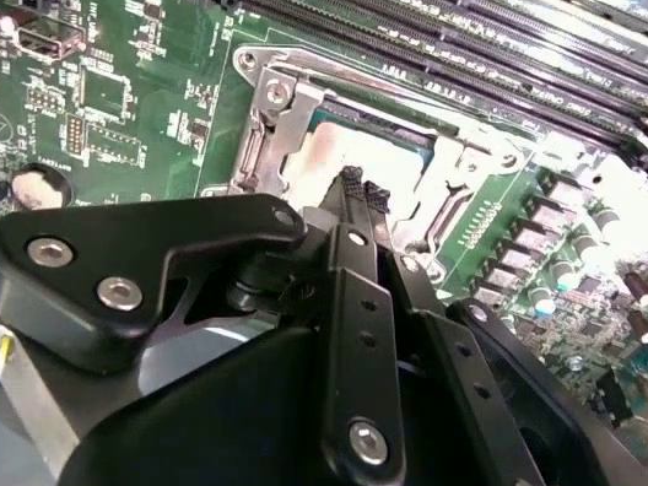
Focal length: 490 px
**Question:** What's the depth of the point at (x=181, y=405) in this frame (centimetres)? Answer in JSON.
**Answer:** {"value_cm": 6.4}

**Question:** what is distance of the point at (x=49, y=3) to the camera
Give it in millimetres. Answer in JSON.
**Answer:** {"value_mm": 149}

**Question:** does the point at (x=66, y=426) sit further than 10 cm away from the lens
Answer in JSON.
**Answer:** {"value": false}

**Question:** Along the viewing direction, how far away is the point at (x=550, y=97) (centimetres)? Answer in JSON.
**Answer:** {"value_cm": 15.2}

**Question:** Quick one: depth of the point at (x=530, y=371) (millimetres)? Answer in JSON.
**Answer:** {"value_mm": 105}

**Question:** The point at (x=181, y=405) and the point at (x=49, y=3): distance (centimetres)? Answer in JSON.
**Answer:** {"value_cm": 14.5}

